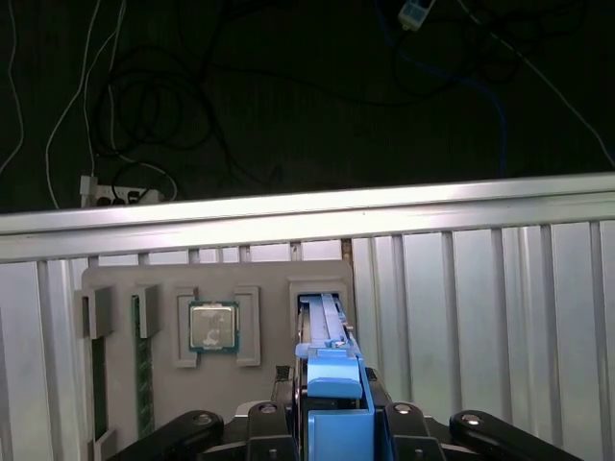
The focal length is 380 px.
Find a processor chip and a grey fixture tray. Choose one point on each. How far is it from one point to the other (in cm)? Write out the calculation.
Processor chip: pixel (212, 326), depth: about 27.9 cm
Grey fixture tray: pixel (260, 279), depth: about 29.2 cm
Difference in the image plane: about 4.7 cm
Depth difference = 29.2 - 27.9 = 1.3 cm
Total distance = sqrt(difference in the image plane^2 + depth difference^2) = sqrt(4.7^2 + 1.3^2) = 4.9 cm
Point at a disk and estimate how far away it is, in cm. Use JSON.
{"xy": [323, 323], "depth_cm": 19.1}
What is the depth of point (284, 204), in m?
0.30
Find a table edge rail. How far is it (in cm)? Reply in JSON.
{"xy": [307, 216], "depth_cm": 30.0}
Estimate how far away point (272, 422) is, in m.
0.10
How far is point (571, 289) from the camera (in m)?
0.30
